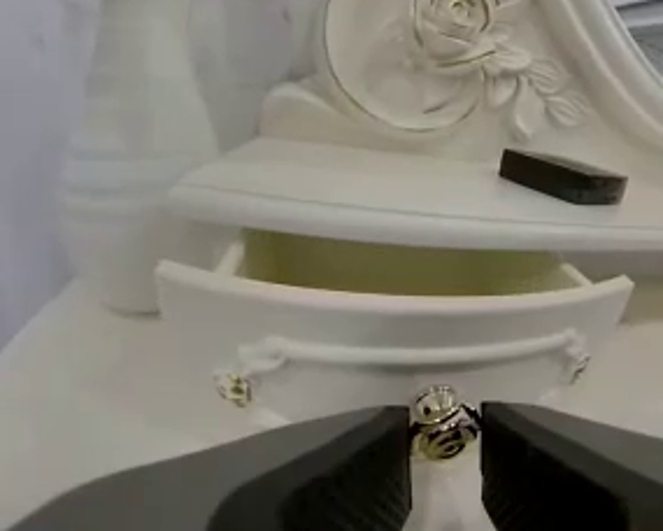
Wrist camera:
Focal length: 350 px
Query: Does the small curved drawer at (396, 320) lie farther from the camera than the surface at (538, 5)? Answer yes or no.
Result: no
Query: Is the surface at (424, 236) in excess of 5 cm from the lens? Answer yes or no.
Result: yes
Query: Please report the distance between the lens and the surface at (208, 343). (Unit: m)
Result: 0.122 m
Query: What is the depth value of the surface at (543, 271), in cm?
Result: 14.0 cm
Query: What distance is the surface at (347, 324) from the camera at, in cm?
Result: 11.0 cm
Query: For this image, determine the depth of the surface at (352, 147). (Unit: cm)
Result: 23.7 cm
